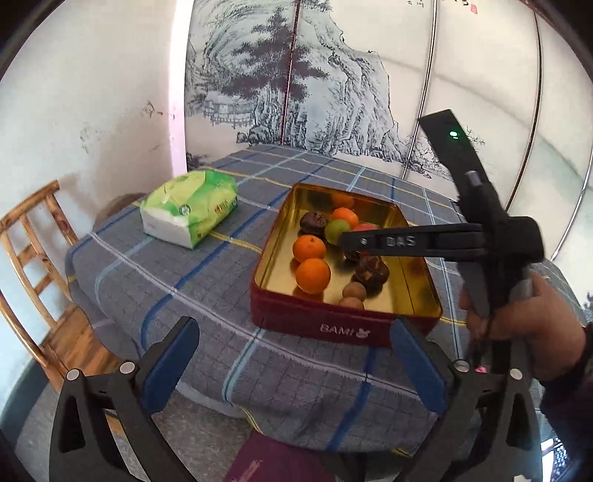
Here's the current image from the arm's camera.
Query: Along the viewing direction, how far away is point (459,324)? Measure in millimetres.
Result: around 220 mm
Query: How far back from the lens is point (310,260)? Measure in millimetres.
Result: around 233 mm
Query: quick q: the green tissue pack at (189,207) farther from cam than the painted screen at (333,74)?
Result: nope
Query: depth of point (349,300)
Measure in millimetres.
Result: around 209 mm
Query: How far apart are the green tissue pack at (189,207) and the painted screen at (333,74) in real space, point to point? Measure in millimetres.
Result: around 718 mm
